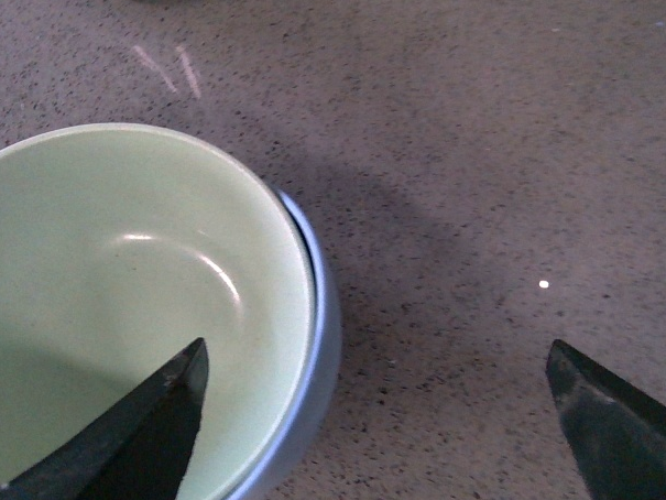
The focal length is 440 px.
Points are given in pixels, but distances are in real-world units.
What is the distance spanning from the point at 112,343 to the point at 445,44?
0.773ft

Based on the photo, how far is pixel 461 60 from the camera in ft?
0.819

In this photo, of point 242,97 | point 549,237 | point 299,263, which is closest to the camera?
point 299,263

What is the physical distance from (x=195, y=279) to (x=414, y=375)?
0.364 feet

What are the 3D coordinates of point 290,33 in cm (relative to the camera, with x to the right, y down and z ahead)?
(-2.5, -12.6, 25.4)

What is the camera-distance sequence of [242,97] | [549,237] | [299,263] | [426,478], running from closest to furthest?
[299,263] → [426,478] → [549,237] → [242,97]

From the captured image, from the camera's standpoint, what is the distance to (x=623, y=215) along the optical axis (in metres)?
0.226

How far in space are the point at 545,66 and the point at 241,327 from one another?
22.0 cm

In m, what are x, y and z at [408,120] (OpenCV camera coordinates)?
(0.042, -0.071, 0.240)

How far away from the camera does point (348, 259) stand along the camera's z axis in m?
0.221

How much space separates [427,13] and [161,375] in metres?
0.255

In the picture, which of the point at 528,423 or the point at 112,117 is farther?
the point at 112,117

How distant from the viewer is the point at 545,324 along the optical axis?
0.696ft

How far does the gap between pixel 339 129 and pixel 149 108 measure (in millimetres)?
107

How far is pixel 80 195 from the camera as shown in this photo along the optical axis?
6.56 inches

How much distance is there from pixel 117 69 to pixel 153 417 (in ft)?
0.775

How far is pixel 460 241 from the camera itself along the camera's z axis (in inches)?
8.77

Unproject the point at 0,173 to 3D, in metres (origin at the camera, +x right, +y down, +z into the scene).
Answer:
(-0.111, -0.025, 0.145)

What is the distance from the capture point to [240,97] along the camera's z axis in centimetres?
24.5

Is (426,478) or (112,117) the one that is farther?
(112,117)

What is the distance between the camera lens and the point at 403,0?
260 millimetres

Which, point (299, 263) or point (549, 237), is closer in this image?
point (299, 263)

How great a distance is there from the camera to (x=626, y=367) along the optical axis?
207mm
